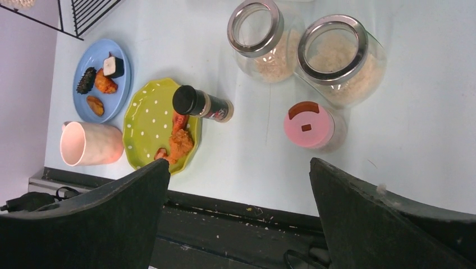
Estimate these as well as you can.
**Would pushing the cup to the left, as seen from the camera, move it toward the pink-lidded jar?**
no

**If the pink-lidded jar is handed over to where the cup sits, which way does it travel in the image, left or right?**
left

